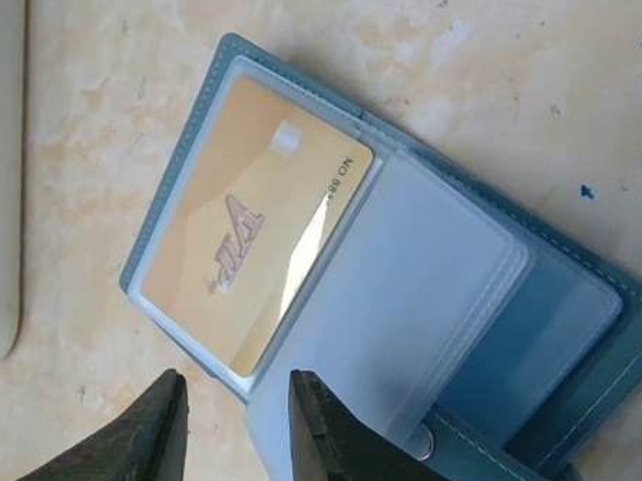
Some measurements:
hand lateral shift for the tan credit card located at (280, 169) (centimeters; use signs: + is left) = -1.1
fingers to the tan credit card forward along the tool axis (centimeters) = 7.4
